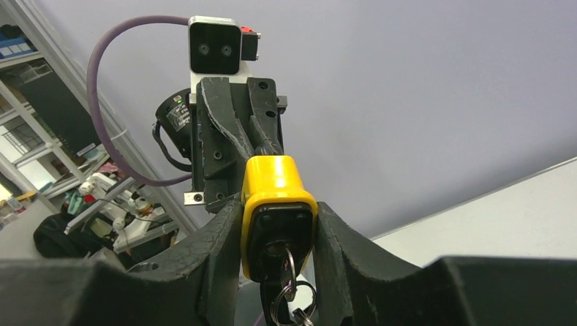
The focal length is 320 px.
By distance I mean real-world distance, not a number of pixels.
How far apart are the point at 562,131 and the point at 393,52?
1.636 feet

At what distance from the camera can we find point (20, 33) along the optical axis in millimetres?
2129

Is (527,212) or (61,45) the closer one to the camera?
(61,45)

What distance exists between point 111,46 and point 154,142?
0.681 feet

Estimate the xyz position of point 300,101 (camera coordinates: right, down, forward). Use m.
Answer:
(0.025, -0.133, 0.698)

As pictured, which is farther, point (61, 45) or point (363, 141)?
point (363, 141)

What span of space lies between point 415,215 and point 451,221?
10.4 cm

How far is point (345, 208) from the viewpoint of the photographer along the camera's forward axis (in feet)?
2.780

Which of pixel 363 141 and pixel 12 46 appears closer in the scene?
pixel 363 141

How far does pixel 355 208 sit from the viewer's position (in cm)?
85.0

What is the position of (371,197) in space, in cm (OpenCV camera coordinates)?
(21.9, 9.1, 83.6)

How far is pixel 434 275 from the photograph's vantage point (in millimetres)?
38

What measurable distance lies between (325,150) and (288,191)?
2.126 feet

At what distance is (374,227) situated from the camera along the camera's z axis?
886mm

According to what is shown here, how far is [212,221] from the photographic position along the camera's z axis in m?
0.111

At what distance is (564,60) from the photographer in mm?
701

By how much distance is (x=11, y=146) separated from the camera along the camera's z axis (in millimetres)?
2160

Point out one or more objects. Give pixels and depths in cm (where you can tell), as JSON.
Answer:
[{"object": "key ring", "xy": [295, 300]}, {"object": "silver key", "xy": [288, 267], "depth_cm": 11.8}]
